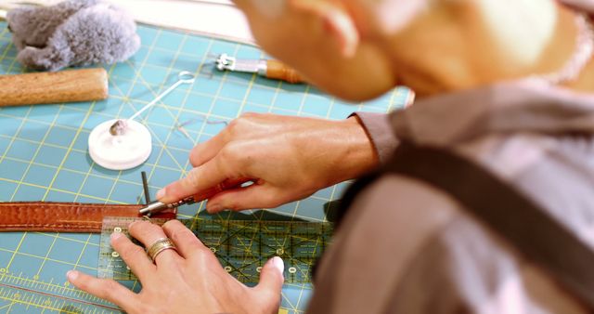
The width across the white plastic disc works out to 0.054 m.
